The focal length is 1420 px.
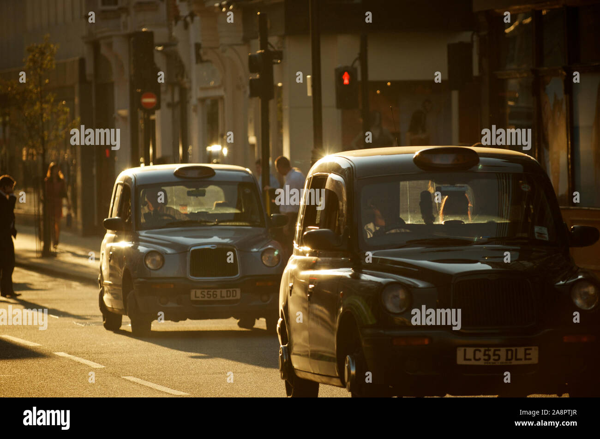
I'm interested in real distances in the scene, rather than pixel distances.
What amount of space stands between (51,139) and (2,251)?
21.2 metres

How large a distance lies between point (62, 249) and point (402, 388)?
29024 mm

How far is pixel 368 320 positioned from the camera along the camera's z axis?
832cm

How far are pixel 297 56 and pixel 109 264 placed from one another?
14060 mm

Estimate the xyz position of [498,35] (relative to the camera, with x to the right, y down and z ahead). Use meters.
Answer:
(2.94, -2.73, 21.12)

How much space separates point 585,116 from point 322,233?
10.8 m

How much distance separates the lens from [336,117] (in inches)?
1190

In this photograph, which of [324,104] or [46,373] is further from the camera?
[324,104]

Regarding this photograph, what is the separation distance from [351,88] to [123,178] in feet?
16.7

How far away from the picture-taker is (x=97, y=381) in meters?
12.0

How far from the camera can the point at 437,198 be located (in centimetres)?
905

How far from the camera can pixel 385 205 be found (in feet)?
29.9

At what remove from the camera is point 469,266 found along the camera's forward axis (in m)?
8.33

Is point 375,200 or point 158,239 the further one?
point 158,239

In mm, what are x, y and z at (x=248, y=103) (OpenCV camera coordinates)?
(-1263, -2854, 34938)

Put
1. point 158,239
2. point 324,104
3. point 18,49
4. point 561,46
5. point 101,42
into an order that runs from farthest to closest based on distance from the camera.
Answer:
point 18,49
point 101,42
point 324,104
point 561,46
point 158,239

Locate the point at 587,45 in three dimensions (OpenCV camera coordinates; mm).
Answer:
(3811, -2314, 18891)

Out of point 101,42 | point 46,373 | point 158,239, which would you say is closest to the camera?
point 46,373

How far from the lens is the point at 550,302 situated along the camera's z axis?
8297 millimetres

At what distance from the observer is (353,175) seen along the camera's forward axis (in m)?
9.32

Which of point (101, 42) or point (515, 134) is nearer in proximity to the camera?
point (515, 134)

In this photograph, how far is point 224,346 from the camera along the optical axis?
15062 mm

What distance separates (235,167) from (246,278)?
2.09 m
